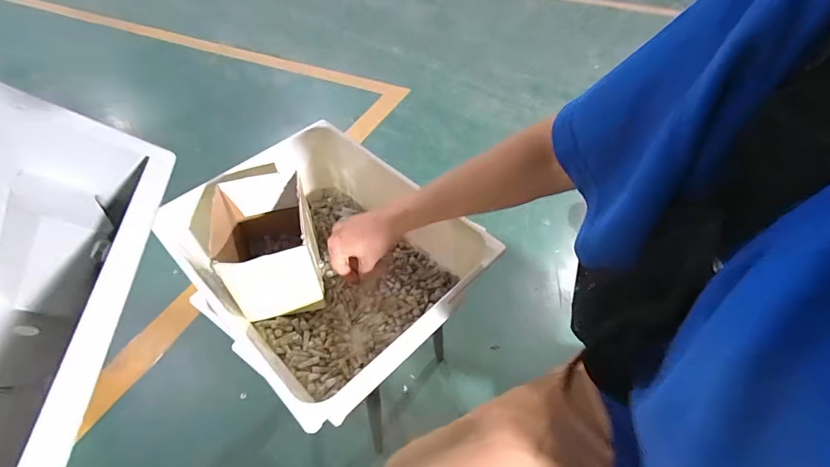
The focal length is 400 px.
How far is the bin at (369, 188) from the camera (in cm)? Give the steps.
Endpoints: (166, 203), (361, 403)
Physical size ≈ 36.3 cm
Apparent size = √((361 - 166)² + (403 - 203)²) = 279 px
Depth = focal length × physical size / apparent size = 400 × 36.3 / 279 = 52.0 cm
